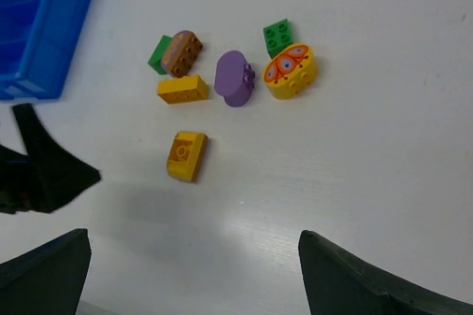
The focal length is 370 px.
If the yellow lego at (291, 70) were pushed farther away from the gripper in the camera view, which side of the gripper would it end up on, right or left?
Right.

If the yellow lego at (291, 70) and the brown lego at (181, 53) traded places in a tray, with the yellow lego at (291, 70) moving to where the brown lego at (181, 53) is, which way in the image would the yellow lego at (291, 70) move, right or left?
Left.

